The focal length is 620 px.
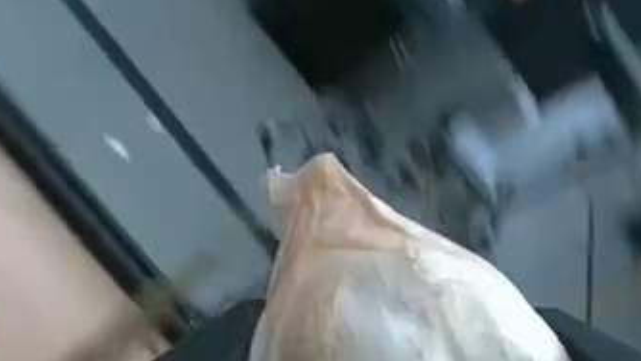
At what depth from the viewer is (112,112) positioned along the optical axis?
1694 mm

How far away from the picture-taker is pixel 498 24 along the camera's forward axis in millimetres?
2714

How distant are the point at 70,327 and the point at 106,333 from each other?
0.025m

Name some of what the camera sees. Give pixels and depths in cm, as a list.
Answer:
- cream-white garlic (390, 360): 7.8 cm

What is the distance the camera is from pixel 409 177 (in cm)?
280.6

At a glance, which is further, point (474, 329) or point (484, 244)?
point (484, 244)

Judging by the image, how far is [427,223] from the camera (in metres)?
2.719

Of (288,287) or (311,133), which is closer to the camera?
(288,287)

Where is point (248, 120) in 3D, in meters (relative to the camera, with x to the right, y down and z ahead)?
(-0.239, -0.201, 2.133)

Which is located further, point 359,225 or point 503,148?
point 503,148

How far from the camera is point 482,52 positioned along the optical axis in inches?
112.58

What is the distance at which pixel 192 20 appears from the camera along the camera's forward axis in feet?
7.180

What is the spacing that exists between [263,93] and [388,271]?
7.325 feet

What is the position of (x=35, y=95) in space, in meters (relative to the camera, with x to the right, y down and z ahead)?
(-0.683, -0.203, 1.540)

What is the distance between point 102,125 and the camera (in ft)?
5.404

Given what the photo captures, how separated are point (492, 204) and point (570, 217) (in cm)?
131.2

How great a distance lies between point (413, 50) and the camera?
2.517 meters

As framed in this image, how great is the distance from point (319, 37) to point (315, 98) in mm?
241
